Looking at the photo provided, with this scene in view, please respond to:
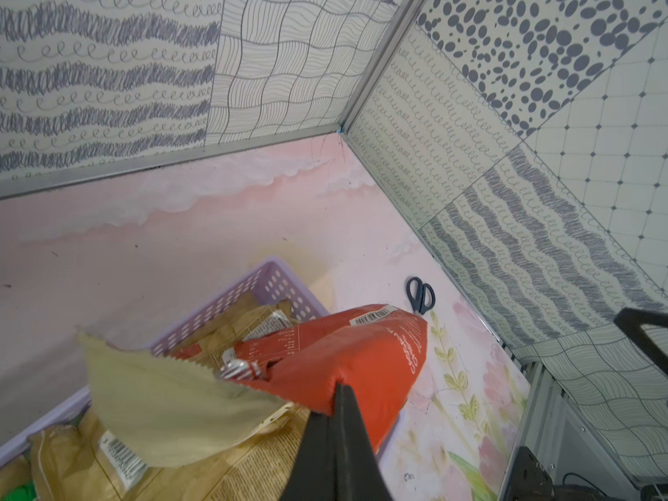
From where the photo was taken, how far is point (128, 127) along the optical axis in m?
0.40

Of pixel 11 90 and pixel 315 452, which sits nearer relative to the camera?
pixel 315 452

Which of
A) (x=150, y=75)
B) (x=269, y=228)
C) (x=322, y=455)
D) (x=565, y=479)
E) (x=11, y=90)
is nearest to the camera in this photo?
(x=322, y=455)

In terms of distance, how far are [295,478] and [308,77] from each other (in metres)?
0.62

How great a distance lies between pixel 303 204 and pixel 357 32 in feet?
1.10

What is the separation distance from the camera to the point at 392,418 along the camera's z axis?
4.88 inches

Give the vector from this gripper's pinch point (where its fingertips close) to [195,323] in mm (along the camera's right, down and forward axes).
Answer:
(-152, 27, 213)

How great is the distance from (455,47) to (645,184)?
15.23 inches

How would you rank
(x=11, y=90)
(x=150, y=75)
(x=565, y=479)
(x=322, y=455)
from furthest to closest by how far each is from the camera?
(x=565, y=479) > (x=150, y=75) > (x=11, y=90) > (x=322, y=455)

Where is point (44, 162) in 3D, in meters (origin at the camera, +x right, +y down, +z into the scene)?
(-0.381, -0.109, 0.365)

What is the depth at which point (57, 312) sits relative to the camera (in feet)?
0.99

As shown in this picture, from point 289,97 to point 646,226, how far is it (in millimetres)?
657

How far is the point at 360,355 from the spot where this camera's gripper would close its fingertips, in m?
0.02

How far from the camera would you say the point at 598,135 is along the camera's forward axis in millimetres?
451

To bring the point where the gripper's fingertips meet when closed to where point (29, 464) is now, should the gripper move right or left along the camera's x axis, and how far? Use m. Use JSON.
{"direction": "left", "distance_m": 0.225}

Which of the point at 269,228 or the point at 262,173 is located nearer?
the point at 269,228

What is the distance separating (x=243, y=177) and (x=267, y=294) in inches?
8.76

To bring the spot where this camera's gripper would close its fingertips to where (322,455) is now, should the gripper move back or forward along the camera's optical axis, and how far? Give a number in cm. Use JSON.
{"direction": "back", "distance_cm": 3.0}

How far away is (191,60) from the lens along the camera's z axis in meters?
0.38

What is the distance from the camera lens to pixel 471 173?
1.993ft

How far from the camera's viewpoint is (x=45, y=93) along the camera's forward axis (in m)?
0.31

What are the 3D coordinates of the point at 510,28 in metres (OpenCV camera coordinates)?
(0.307, -0.362, 0.478)

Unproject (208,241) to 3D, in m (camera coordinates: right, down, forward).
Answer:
(-0.191, -0.014, 0.427)

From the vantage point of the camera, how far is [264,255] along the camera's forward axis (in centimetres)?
45.8

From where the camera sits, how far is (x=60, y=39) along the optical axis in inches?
11.10

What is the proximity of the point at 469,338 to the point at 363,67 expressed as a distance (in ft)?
2.00

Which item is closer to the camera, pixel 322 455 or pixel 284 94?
pixel 322 455
